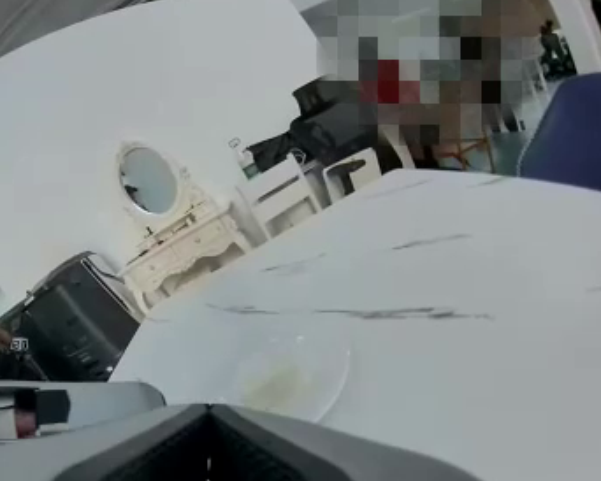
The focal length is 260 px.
the plate at pixel column 282, row 373 observed depth:
8.9 inches.
the point at column 396, row 215 observed depth:
16.9 inches.
the point at column 387, row 367 observed depth:
7.5 inches.
the point at column 450, row 251 observed depth:
11.2 inches.
the point at column 396, row 208 observed depth:
17.8 inches.
the point at column 55, row 46 observed depth:
52.0 inches.
